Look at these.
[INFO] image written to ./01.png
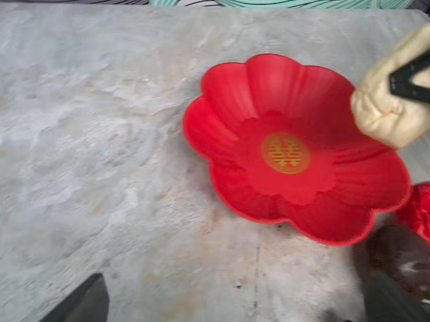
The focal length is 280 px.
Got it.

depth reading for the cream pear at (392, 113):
211 millimetres
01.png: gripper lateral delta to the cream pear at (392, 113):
120 millimetres to the right
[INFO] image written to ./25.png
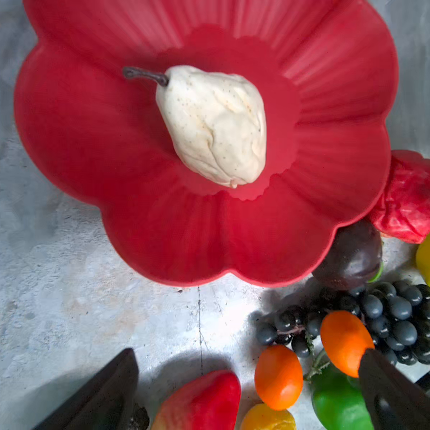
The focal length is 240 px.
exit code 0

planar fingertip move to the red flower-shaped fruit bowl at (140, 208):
68 millimetres to the left and 24 millimetres up
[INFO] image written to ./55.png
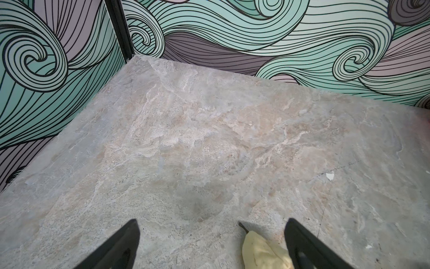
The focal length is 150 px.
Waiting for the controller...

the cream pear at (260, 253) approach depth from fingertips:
44 millimetres
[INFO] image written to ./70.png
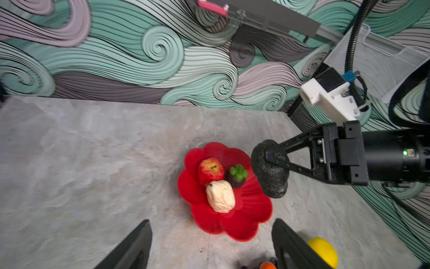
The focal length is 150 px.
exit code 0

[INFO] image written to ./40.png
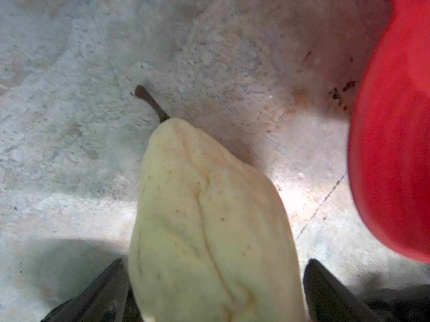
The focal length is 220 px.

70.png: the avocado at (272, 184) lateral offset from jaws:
89 millimetres to the right
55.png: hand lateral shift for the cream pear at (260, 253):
61 millimetres to the right
